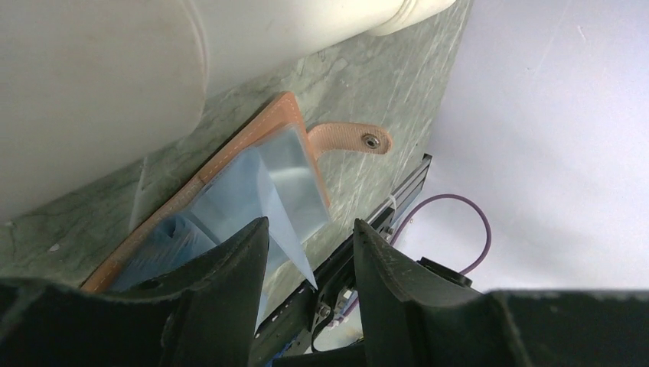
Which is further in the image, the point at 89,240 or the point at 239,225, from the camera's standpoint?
the point at 239,225

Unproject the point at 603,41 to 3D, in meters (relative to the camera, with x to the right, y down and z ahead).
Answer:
(0.357, -0.184, 0.417)

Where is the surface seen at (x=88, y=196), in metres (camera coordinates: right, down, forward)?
(-0.074, 0.003, 0.103)

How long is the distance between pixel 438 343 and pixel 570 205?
1.907 ft

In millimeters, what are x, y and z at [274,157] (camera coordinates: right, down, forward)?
(-26, -15, 177)

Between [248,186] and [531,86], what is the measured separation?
0.486m

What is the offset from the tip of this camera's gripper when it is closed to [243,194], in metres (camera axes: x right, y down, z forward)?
(-0.032, -0.013, 0.010)

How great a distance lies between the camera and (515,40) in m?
0.467

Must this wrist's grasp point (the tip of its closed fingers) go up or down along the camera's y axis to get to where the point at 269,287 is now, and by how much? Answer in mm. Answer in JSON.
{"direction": "down", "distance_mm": 57}

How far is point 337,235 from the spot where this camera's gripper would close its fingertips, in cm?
18.3

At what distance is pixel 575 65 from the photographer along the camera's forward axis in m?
0.440

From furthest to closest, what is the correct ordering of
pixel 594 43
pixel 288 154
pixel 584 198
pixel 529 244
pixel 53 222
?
1. pixel 529 244
2. pixel 584 198
3. pixel 594 43
4. pixel 288 154
5. pixel 53 222

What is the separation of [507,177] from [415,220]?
0.198 metres

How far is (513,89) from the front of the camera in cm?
49.0

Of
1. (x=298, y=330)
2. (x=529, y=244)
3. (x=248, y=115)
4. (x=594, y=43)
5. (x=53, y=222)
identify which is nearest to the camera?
(x=53, y=222)

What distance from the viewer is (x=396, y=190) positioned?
479 mm

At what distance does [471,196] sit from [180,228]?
0.557 metres

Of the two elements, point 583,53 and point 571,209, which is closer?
point 583,53

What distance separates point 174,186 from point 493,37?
0.515m

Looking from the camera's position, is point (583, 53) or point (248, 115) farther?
point (583, 53)

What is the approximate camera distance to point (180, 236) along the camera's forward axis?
0.440ft

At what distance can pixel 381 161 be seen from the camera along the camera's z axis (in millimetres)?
359

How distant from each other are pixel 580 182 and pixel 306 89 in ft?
1.628

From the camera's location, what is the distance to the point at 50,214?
0.096m

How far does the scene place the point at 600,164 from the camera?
464 millimetres

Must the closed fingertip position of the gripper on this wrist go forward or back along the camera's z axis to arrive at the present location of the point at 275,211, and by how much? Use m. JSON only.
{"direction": "forward", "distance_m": 0.037}

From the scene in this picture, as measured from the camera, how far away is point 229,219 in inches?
6.14
